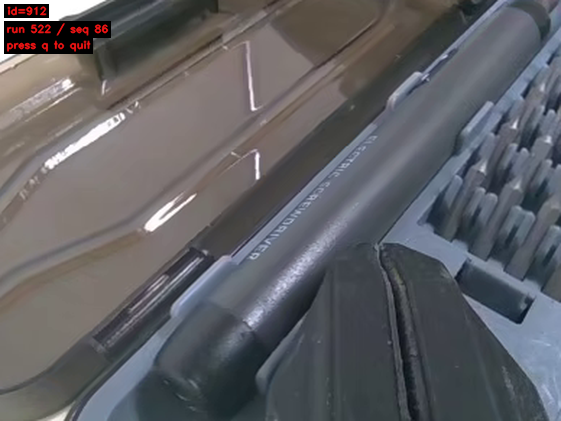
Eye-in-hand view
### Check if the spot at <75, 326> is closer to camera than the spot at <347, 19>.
Yes.

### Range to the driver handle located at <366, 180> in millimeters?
116

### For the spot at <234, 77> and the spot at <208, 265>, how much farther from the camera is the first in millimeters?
58

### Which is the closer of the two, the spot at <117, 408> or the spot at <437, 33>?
spot at <117, 408>

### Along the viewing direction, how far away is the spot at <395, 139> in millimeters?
123

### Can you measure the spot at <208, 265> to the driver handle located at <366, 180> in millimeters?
36

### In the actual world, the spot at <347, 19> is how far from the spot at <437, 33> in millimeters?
31

